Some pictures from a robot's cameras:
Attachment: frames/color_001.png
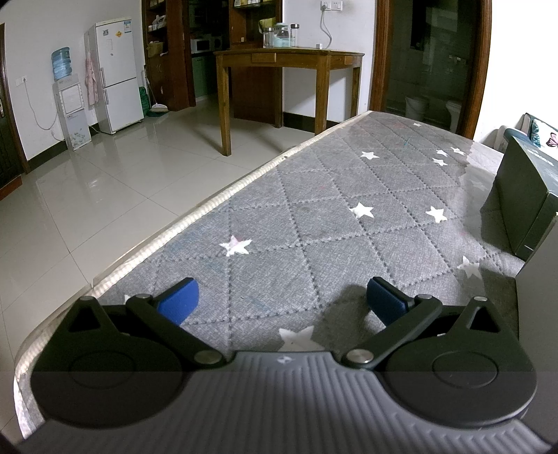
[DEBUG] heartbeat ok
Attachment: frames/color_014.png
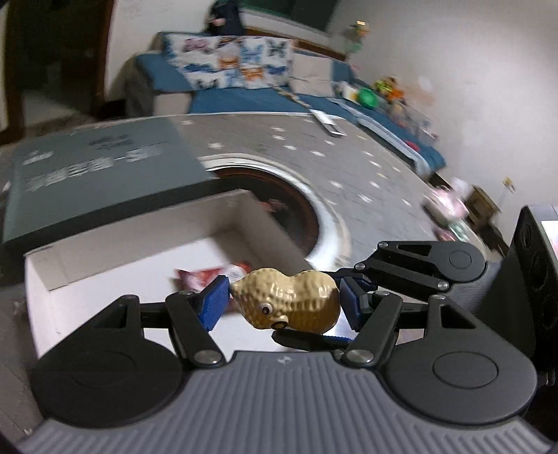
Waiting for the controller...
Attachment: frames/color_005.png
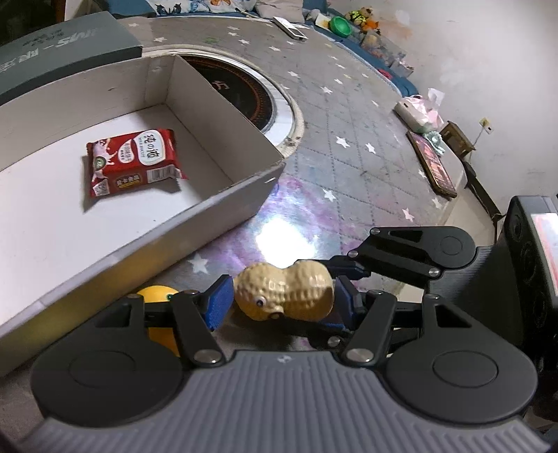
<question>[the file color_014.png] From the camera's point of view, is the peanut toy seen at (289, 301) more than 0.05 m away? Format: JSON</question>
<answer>{"estimate": true}</answer>
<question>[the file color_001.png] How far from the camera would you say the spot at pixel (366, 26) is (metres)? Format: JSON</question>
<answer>{"estimate_m": 1.46}</answer>
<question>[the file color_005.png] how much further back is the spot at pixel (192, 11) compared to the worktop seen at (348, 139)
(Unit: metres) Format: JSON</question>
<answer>{"estimate_m": 0.87}</answer>
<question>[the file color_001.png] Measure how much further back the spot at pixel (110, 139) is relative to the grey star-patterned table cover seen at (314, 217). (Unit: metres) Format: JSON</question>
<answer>{"estimate_m": 2.18}</answer>
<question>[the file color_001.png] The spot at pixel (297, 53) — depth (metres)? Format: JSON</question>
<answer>{"estimate_m": 1.18}</answer>
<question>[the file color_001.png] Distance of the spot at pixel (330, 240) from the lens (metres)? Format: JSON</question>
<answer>{"estimate_m": 0.19}</answer>
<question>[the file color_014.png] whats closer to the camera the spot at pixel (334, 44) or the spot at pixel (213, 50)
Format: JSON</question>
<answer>{"estimate": "spot at pixel (213, 50)"}</answer>
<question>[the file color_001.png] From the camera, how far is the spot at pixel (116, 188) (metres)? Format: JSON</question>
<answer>{"estimate_m": 1.52}</answer>
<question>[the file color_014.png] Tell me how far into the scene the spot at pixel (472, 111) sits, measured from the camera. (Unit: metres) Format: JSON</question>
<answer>{"estimate_m": 2.04}</answer>
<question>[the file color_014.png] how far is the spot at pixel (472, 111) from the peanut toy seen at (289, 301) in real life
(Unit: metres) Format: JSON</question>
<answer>{"estimate_m": 2.98}</answer>
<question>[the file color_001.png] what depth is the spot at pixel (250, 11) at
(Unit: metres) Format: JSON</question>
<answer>{"estimate_m": 1.96}</answer>
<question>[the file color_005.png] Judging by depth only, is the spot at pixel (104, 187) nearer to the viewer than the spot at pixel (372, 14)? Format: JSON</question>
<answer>{"estimate": true}</answer>
